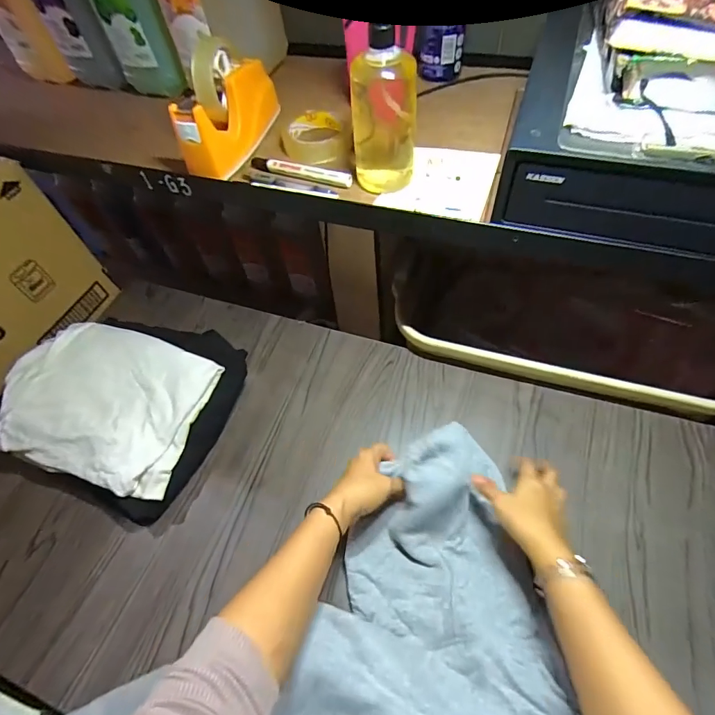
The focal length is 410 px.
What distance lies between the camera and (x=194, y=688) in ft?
0.930

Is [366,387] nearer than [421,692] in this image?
No

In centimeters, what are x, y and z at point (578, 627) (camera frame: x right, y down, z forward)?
(18.7, 22.8, 35.0)

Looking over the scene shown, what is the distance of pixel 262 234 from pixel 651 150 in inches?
29.19

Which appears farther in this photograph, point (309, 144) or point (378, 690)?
point (309, 144)

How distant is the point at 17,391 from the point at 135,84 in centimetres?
54.2

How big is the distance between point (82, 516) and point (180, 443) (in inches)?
7.24

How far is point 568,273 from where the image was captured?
2.388ft

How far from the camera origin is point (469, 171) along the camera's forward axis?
0.517 meters

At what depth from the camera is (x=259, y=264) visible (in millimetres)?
1009

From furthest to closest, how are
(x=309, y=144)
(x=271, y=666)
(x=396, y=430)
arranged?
(x=396, y=430), (x=309, y=144), (x=271, y=666)

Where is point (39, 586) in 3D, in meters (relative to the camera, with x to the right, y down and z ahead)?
(-0.419, 0.303, 0.547)

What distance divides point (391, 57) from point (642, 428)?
58.4 cm

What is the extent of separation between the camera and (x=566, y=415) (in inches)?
24.39

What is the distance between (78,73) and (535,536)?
1012mm

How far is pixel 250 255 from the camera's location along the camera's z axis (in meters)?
1.003

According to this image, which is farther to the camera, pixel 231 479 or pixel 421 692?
pixel 231 479

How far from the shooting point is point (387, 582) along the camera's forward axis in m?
0.507

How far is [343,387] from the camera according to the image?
2.234 feet

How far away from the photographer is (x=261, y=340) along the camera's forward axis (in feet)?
2.473

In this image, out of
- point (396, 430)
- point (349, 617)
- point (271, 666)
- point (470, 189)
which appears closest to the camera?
point (271, 666)

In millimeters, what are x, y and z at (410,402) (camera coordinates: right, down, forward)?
(84, 72, 655)

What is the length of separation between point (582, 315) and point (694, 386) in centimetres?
19.6
